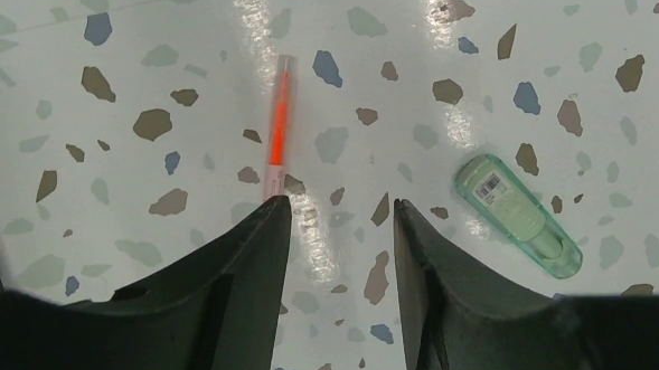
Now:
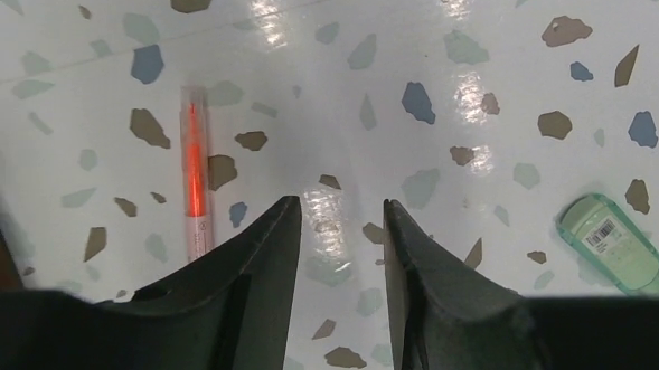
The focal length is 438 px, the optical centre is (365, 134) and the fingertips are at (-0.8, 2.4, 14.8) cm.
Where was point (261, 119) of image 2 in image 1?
[193, 78]
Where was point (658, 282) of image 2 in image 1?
[545, 235]
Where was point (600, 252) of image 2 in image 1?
[489, 203]
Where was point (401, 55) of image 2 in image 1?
[311, 27]
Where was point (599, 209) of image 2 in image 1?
[485, 164]
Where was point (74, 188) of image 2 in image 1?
[31, 134]
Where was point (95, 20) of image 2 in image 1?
out of view
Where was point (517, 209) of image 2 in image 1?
[418, 167]
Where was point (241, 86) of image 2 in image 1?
[176, 49]
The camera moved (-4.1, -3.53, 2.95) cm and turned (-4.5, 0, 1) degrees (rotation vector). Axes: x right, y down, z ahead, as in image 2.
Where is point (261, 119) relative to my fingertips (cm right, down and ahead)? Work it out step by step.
In image 1: (193, 78)
Lens distortion: small
Corrected for the turn = (193, 78) rotated by (4.5, 0, -1) degrees = (189, 46)
Shift in y = 46 - 119 = -73 px
Pixels from centre = 46 - 134 = -88 px
Depth = (focal length * move down - pixels from centre * move ahead) / shift = (438 * (-3.53) - (-88) * 2.95) / (-73) = (-1546.14 - (-259.6)) / (-73) = -1286.54 / (-73) = 17.6 cm
Right of the camera = (x - centre x) * depth / focal length = (261 - 365) * 17.6 / 438 = -4.2 cm
Down from the camera = (y - centre y) * depth / focal length = (119 - 134) * 17.6 / 438 = -0.6 cm
From the fingertips = (right, down, depth) - fingertips = (-4.2, -0.6, 17.6) - (-0.8, 2.4, 14.8) = (-3.4, -3.0, 2.8) cm
Between the fingers? no
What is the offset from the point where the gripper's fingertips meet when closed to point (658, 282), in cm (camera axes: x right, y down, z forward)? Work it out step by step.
In image 1: (545, 235)
Lens distortion: small
Corrected for the turn = (545, 235) rotated by (4.5, 0, -1) degrees = (544, 196)
Shift in x = 544 - 658 = -114 px
Pixels from centre = 544 - 365 = 179 px
Depth = (focal length * move right - pixels from centre * move ahead) / shift = (438 * (-4.1) - 179 * 2.95) / (-114) = (-1795.8 - 528.05) / (-114) = -2323.85 / (-114) = 20.4 cm
Right of the camera ≈ 13.9 cm
Down from the camera ≈ 7.0 cm
From the fingertips = (right, down, depth) - fingertips = (13.9, 7.0, 20.4) - (-0.8, 2.4, 14.8) = (14.7, 4.6, 5.6) cm
Between the fingers? no
